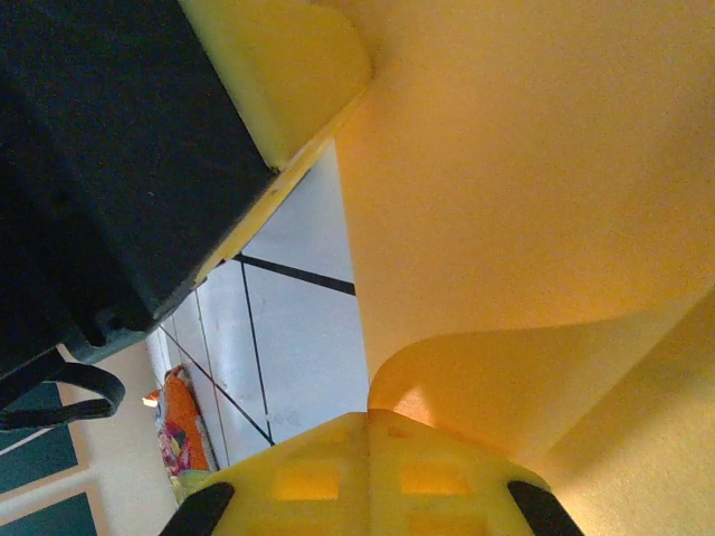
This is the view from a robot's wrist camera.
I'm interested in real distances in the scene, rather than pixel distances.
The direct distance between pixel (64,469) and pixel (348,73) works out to twenty-eight inches.
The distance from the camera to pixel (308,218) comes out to six inches.
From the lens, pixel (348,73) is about four inches away.
